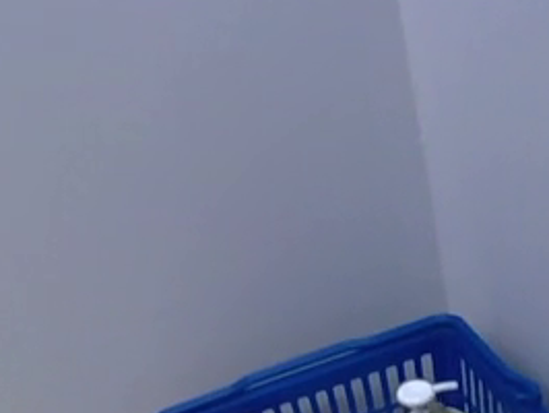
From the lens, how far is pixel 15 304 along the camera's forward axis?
70.1cm

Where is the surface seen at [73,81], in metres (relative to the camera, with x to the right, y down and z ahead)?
(-0.162, -0.099, 0.659)

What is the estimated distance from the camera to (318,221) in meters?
0.76

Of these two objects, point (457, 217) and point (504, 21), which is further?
point (457, 217)

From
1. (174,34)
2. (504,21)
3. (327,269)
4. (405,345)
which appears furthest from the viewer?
(327,269)

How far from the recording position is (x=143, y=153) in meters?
0.69

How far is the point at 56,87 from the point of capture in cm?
65.6

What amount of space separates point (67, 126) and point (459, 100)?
31.1cm

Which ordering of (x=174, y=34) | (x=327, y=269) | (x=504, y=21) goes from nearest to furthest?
(x=504, y=21) < (x=174, y=34) < (x=327, y=269)

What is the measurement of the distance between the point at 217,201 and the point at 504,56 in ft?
0.88

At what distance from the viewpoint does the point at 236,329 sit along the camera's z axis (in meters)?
0.77

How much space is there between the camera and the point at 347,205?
0.76m

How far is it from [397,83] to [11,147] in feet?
1.09

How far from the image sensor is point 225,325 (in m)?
0.76

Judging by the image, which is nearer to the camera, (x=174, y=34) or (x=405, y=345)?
(x=174, y=34)

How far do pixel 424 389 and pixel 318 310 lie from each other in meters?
0.16

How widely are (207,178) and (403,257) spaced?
0.691ft

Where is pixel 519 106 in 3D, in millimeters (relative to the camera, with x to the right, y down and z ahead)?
(162, -65, 576)

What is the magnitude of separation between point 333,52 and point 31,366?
385 mm

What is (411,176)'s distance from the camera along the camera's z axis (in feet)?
2.53

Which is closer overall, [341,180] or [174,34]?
[174,34]

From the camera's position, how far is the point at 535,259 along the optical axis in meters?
0.61

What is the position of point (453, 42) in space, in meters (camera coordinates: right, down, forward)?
(0.131, -0.119, 0.643)
